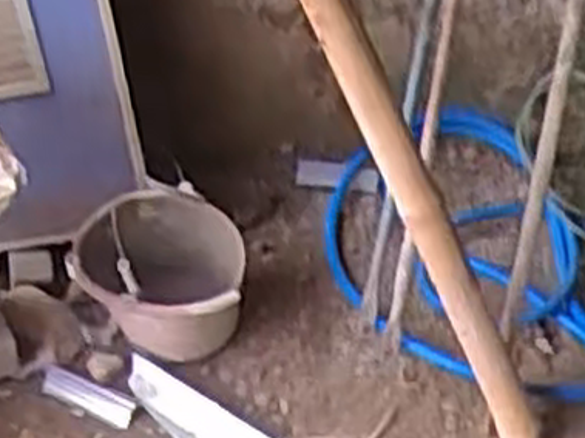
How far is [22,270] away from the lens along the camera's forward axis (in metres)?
2.050

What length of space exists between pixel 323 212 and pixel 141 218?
32.4cm

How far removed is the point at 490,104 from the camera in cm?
212.4

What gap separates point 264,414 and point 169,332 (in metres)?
0.197

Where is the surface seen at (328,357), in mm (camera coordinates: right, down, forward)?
(55, 215, 1918)

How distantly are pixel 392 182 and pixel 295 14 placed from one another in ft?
1.749

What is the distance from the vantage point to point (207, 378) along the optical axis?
74.64 inches

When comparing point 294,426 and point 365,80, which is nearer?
point 365,80

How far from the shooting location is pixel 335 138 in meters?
2.167

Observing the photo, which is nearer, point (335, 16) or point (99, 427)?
point (335, 16)

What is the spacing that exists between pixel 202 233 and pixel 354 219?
11.10 inches

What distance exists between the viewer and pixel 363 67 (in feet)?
4.997

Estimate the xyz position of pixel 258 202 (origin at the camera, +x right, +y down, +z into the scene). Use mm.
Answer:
(-61, -28, 2184)

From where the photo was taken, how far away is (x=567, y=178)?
2214 mm

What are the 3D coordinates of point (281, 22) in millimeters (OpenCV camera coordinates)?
(-19, -322, 2053)

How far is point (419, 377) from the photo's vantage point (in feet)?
6.083

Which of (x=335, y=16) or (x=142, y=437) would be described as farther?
(x=142, y=437)

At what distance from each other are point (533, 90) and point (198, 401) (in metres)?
0.763

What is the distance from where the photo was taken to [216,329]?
5.991ft

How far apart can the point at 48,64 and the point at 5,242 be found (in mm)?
333

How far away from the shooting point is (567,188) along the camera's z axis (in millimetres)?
2222
